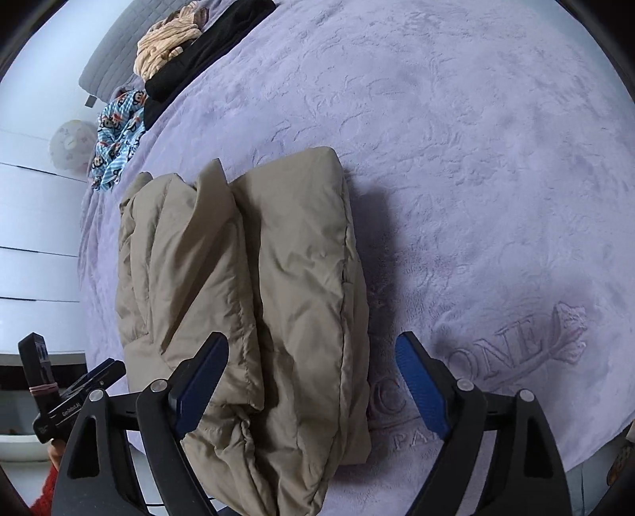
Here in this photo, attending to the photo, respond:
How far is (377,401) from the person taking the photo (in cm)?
15.9

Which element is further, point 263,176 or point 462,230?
point 263,176

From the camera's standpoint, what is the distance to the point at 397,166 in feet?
0.589

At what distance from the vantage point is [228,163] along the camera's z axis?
0.986 ft

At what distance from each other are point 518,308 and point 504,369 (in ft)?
0.142

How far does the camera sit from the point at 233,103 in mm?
320

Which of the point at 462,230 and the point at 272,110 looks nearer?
the point at 462,230

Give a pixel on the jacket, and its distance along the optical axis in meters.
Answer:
[254,286], 0.171 meters

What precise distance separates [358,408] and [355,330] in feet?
0.169

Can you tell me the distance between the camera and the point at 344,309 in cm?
13.3

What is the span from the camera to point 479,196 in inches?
5.75

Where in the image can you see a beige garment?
(166, 43)

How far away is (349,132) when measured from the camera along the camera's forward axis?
206 millimetres

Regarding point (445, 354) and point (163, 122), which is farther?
point (163, 122)

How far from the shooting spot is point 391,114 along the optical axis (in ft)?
0.611

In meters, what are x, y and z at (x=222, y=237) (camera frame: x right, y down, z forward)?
(-0.064, -0.025, 0.170)

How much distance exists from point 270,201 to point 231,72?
40.7 centimetres

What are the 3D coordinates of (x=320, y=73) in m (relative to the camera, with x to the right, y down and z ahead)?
(0.013, -0.249, 0.234)

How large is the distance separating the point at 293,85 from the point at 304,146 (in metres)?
0.116
